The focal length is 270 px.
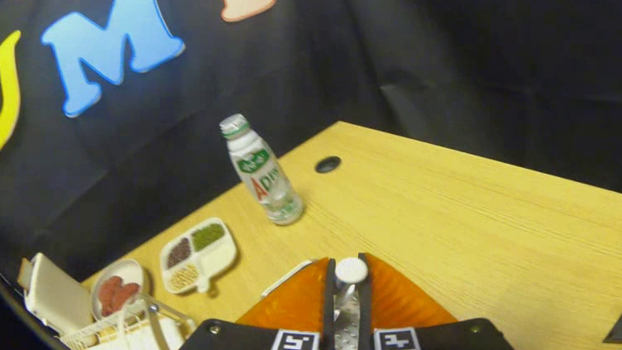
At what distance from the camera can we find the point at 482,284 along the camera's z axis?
0.203 metres

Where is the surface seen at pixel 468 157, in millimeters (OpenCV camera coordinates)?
(246, -28, 374)

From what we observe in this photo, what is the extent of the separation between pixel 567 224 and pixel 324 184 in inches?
15.08

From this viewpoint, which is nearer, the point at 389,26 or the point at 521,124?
the point at 521,124

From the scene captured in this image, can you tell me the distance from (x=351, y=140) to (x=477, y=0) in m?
0.495

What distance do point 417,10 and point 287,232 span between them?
0.691 metres

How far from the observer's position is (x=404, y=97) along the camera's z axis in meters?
0.777

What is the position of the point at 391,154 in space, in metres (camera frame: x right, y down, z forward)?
(0.146, -0.042, 0.477)

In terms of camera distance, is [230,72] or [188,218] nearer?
[188,218]

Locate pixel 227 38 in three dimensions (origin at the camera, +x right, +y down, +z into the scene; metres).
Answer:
(-0.242, -0.410, 0.620)

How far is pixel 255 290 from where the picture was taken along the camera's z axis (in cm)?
31.9

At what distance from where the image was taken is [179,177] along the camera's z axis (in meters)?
0.643

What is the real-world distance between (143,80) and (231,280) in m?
0.551

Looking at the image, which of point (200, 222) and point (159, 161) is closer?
point (200, 222)

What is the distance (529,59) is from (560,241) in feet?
1.604

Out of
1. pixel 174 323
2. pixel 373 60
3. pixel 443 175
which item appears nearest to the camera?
pixel 174 323

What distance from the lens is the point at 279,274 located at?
1.079 feet

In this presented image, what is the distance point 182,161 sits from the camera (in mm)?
639

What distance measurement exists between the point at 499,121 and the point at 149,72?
0.913 meters

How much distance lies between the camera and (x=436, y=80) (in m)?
0.661

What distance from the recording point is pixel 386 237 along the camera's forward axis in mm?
317

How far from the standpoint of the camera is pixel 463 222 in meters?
0.279

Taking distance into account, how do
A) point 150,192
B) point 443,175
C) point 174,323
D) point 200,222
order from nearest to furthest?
point 174,323
point 443,175
point 200,222
point 150,192
